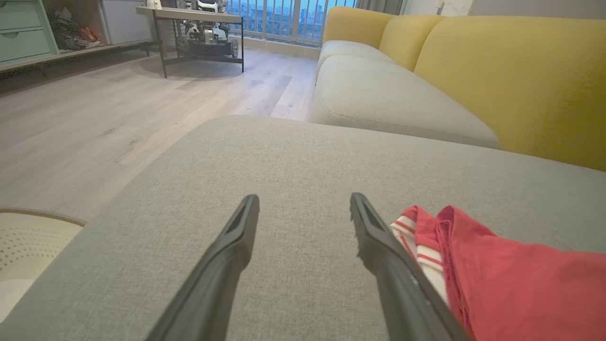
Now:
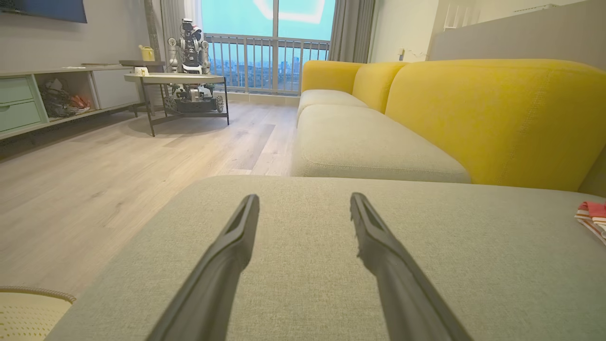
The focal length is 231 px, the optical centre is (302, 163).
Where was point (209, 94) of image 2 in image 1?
[224, 36]
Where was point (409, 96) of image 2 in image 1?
[444, 54]
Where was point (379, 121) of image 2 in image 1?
[407, 78]
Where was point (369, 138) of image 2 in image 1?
[397, 93]
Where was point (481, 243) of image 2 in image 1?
[522, 207]
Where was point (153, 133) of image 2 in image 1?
[165, 74]
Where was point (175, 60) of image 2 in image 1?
out of view
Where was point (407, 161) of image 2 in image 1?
[436, 121]
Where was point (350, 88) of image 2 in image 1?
[377, 41]
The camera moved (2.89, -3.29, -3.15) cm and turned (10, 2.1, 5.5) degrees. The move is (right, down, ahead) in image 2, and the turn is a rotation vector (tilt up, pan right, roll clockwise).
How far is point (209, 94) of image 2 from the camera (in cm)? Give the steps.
Same point in image 1: (224, 36)
Lens distortion: small
Without the rotation = (224, 36) rotated by (-10, -2.1, -5.5) degrees = (211, 91)
Disparity in y = 91 − 94 = -3 px, too small to triangulate
Estimated depth ≈ 285.3 cm
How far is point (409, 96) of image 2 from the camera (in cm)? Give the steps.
Same point in image 1: (444, 54)
Lens distortion: small
Without the rotation = (444, 54) rotated by (-10, -2.1, -5.5) degrees = (416, 90)
Disparity in x = 416 − 409 = 7 px, too small to triangulate
Estimated depth ≈ 128.1 cm
